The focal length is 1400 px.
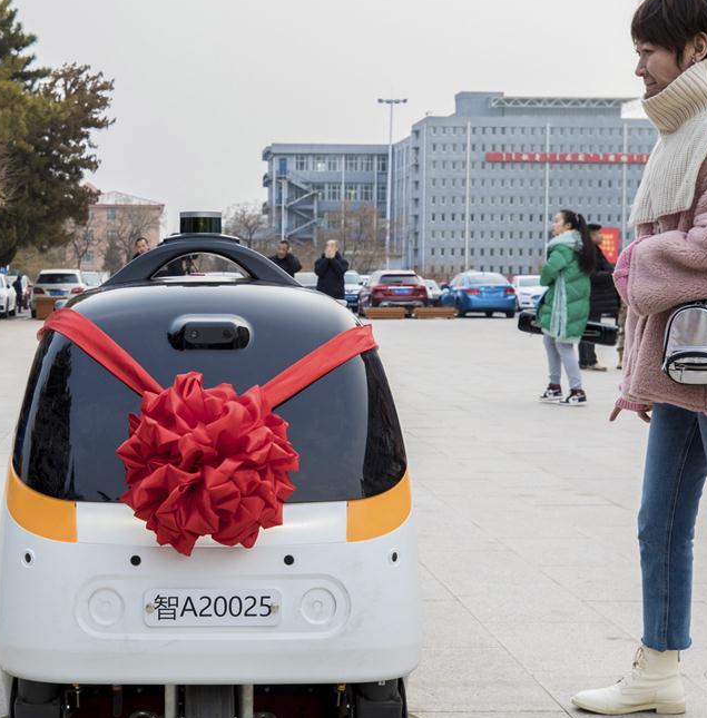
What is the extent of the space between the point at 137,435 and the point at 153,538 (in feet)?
0.87

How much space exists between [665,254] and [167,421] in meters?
1.47

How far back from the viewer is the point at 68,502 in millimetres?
3449

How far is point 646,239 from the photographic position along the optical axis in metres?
3.95

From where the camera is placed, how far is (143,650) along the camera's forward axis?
3.33m

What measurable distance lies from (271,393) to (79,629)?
0.74m

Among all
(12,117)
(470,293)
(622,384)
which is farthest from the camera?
(470,293)

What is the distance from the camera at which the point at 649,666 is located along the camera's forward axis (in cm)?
428

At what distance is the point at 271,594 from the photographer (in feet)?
11.1

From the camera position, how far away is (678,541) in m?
4.15

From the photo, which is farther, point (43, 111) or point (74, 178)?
point (74, 178)

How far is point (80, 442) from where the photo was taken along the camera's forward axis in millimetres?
3507

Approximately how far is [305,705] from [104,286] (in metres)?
1.40

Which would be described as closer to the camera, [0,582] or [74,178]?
[0,582]

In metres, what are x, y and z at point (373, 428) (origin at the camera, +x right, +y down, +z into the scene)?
(0.05, 0.18, 3.63)

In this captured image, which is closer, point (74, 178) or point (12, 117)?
point (12, 117)

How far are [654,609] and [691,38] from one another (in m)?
1.68

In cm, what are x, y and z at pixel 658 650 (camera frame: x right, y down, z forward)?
(93, 89, 425)

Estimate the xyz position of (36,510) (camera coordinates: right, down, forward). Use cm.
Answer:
(-79, 38, 348)

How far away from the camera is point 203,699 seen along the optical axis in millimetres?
3437

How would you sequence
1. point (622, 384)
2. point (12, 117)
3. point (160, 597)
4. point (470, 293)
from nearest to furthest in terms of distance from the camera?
point (160, 597), point (622, 384), point (12, 117), point (470, 293)

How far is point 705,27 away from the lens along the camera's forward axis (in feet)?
12.8

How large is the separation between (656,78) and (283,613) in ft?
6.10
